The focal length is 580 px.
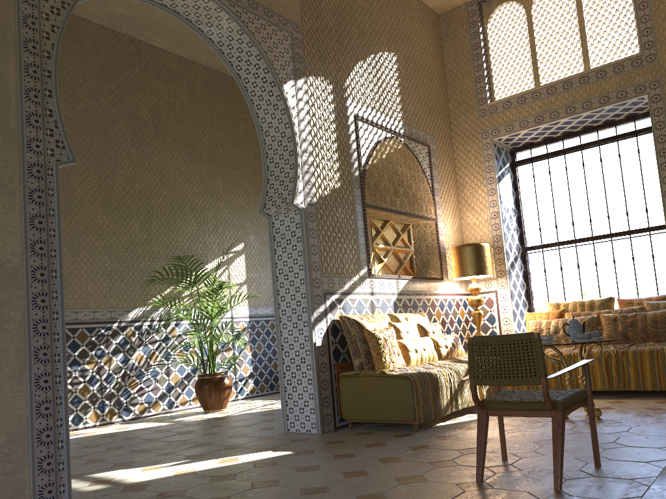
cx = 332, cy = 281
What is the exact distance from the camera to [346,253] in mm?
8753

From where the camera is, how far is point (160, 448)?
770 centimetres

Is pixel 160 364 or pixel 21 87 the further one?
pixel 160 364

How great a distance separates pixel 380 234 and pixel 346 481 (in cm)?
552

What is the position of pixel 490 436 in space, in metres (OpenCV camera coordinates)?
(1.81, 1.79, 6.65)

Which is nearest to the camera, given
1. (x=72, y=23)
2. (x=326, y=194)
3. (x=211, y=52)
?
(x=326, y=194)

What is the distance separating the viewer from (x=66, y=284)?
34.5 feet

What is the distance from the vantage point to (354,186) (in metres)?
9.13

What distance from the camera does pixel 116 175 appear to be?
11569mm

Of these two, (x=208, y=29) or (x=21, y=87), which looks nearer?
(x=21, y=87)

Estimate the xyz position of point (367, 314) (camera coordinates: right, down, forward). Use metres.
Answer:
(0.53, 0.52, 8.97)

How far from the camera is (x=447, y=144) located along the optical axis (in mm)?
11932

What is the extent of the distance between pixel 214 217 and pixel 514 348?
995 cm

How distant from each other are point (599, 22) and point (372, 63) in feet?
14.4

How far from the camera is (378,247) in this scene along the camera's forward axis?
32.5ft

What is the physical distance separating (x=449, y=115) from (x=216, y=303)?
6.24 meters

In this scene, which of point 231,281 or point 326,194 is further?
point 231,281

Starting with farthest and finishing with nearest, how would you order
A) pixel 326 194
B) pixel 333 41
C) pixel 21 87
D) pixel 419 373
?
pixel 333 41 > pixel 326 194 > pixel 419 373 > pixel 21 87

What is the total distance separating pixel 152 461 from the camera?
6.84 meters

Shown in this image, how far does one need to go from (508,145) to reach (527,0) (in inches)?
111

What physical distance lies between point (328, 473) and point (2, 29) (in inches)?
198

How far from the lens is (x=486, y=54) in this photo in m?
11.9

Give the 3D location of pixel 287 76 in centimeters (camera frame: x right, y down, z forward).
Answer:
(-64, -292, 817)
